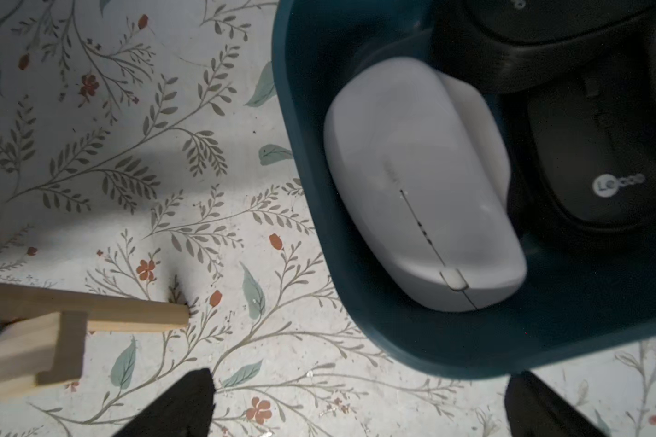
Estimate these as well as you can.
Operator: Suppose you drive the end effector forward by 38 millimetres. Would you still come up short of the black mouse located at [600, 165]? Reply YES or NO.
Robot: YES.
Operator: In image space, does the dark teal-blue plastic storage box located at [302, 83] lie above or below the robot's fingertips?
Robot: Above.
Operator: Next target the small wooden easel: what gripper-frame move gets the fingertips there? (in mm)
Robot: Left: 107 millimetres / up: 8 millimetres / forward: 15 millimetres.
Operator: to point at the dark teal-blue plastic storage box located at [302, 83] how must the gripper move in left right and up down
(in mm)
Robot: Left: 27 millimetres / up: 75 millimetres.
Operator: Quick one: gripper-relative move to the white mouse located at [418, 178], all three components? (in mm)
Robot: Right: 19 millimetres / up: 47 millimetres / forward: 44 millimetres.
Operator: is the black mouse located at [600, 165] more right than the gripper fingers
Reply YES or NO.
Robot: YES.
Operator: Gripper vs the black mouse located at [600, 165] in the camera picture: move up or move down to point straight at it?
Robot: Up.
